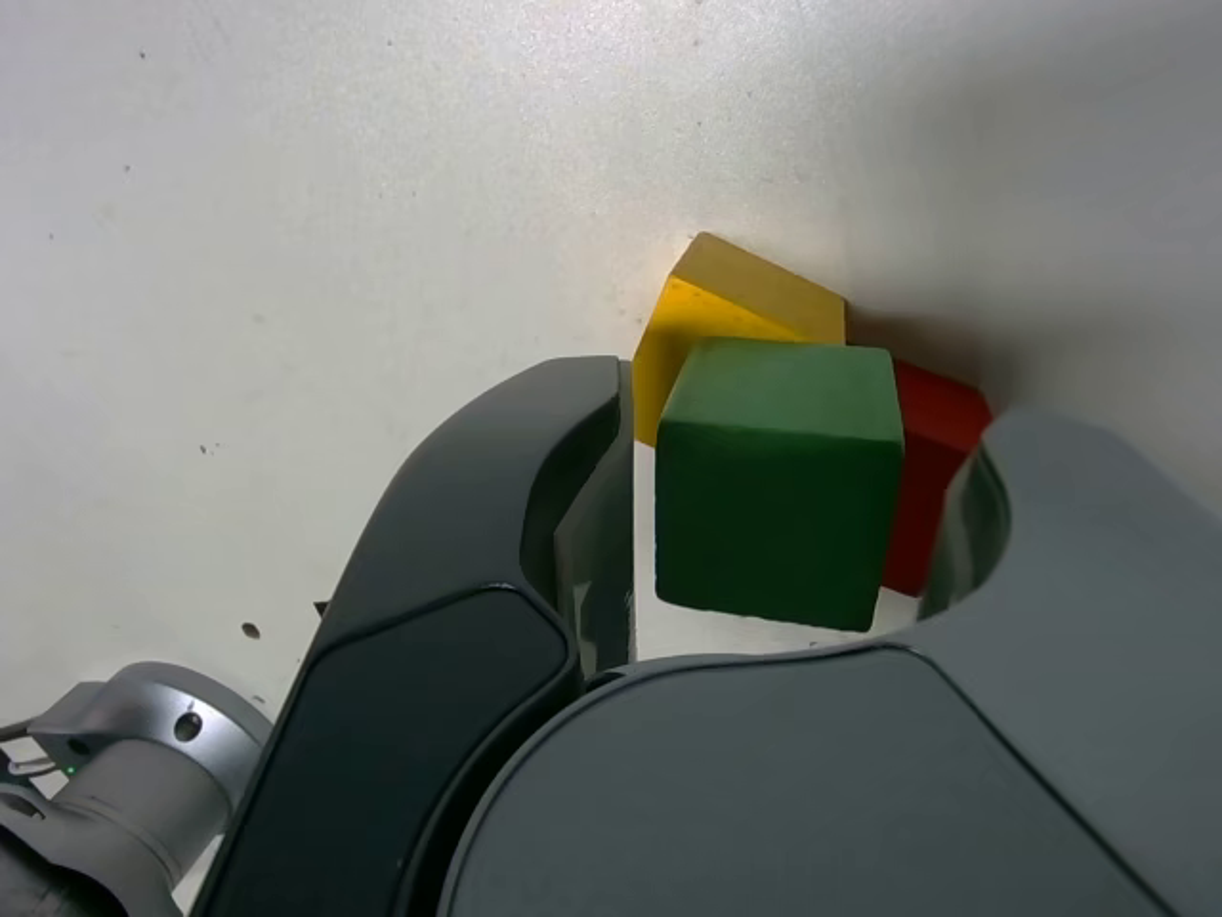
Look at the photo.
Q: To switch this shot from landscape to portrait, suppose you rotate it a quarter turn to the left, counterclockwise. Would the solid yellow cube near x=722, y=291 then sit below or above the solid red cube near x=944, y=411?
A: below
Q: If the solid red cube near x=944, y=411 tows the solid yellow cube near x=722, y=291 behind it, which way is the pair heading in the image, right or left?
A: right
